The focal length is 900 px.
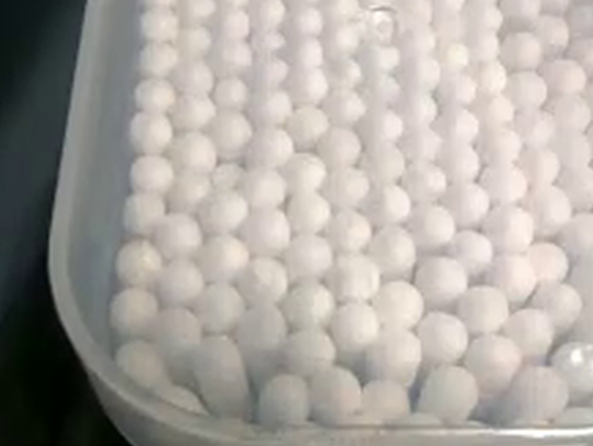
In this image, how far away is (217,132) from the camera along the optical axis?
0.314 feet

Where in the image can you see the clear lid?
(375, 129)

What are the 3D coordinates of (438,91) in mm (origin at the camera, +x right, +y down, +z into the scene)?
(16, -14, 99)

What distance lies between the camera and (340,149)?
0.308ft

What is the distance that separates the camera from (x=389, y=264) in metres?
0.088

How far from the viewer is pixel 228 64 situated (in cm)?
10.1

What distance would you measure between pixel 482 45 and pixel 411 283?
3.2 centimetres

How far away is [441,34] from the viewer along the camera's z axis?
10.3 cm

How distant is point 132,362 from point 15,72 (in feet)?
0.495

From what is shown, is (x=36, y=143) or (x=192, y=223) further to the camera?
(x=36, y=143)

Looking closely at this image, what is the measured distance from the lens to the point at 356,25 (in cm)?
10.3

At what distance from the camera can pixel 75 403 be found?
9.7 cm

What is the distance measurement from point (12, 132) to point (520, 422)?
15.9cm

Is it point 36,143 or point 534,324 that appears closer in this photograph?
point 534,324

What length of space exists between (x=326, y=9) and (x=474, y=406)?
0.160 ft

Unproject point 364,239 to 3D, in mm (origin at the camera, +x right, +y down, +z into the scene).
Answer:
(7, 2, 89)

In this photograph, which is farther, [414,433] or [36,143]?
[36,143]

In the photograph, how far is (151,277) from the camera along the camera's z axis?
8.8cm
